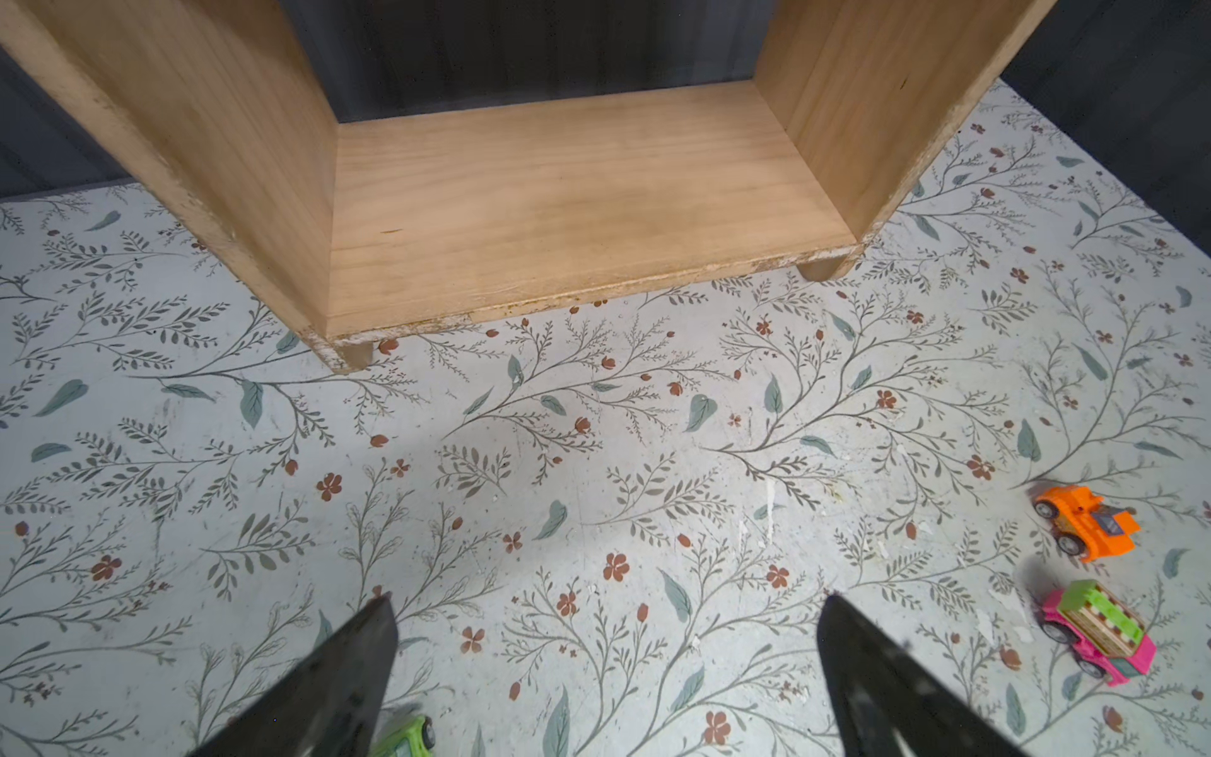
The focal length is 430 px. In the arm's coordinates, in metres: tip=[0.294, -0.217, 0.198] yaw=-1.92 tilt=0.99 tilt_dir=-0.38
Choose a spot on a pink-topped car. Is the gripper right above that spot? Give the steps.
Pink-topped car: at (1087, 619)
Going straight down, the gripper lands at: (590, 634)
Gap right in the picture ≈ 0.286 m
Gap up in the picture ≈ 0.003 m
Picture right, in the arm's axes = (cos(yaw), sin(yaw)) = (cos(-1.92), sin(-1.92)) = (-0.342, -0.940)
Picture up, in the arm's axes = (-sin(yaw), cos(yaw)) = (0.940, -0.342)
Move = gap right × picture right + gap up × picture up = 0.286 × (-0.342, -0.940) + 0.003 × (0.940, -0.342) = (-0.095, -0.270) m
Target = tip + move = (0.294, -0.217) + (-0.095, -0.270) = (0.199, -0.487) m
Length of the move = √((-0.095)² + (-0.270)²) = 0.286 m
Lined up (within 0.02 m)? 0.286 ≥ 0.02, so no
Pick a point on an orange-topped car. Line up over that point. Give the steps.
Orange-topped car: at (1095, 529)
Going straight down, the gripper lands at: (590, 634)
Gap right in the picture ≈ 0.326 m
Gap up in the picture ≈ 0.051 m
Picture right, in the arm's axes = (cos(yaw), sin(yaw)) = (cos(-1.92), sin(-1.92)) = (-0.342, -0.940)
Picture up, in the arm's axes = (-sin(yaw), cos(yaw)) = (0.940, -0.342)
Move = gap right × picture right + gap up × picture up = 0.326 × (-0.342, -0.940) + 0.051 × (0.940, -0.342) = (-0.064, -0.324) m
Target = tip + move = (0.294, -0.217) + (-0.064, -0.324) = (0.230, -0.541) m
Length of the move = √((-0.064)² + (-0.324)²) = 0.330 m
Lined up before the move (within 0.02 m)? 0.330 ≥ 0.02, so no
